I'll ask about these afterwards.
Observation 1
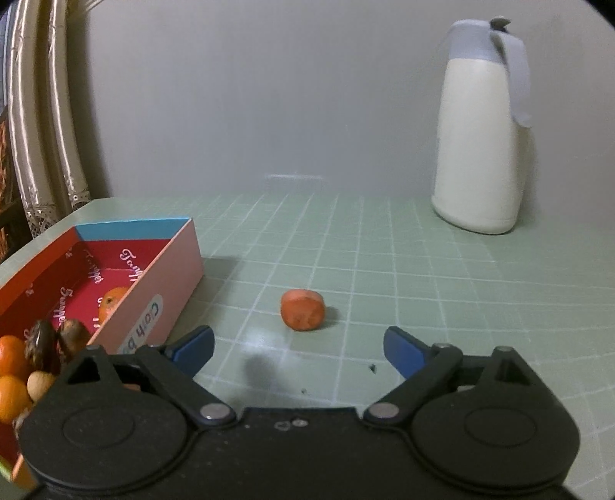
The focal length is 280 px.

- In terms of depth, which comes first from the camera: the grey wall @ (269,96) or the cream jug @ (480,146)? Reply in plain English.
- The cream jug is closer.
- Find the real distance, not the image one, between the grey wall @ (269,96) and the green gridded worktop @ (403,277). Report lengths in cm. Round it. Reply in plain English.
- Best guess: 36 cm.
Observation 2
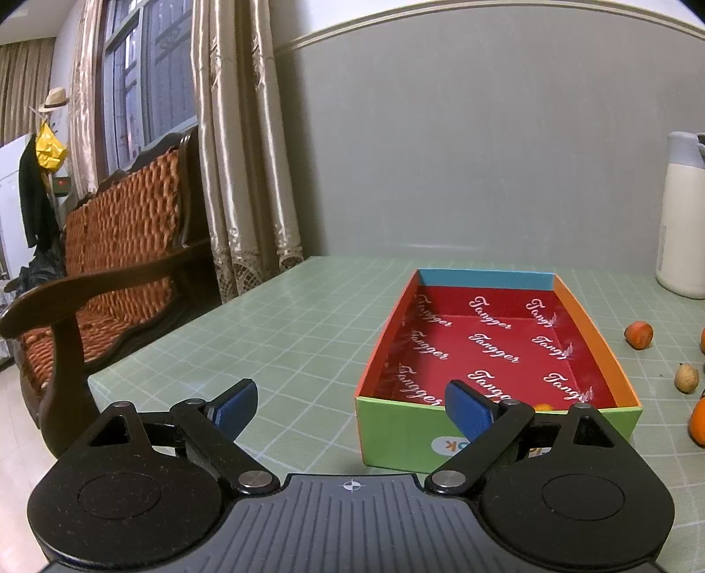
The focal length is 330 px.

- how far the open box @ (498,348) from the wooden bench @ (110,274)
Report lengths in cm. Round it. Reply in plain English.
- It's about 69 cm.
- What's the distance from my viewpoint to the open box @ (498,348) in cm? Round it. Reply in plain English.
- Looks like 30 cm.
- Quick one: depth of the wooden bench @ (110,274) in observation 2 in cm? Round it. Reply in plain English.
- Looks like 54 cm.
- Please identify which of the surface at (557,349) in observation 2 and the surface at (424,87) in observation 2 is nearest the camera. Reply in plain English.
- The surface at (557,349) in observation 2 sits closer.
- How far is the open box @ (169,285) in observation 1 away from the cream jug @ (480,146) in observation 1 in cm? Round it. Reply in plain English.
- About 34 cm, straight-line.
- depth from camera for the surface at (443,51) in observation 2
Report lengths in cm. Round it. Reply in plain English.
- I'd say 49 cm.
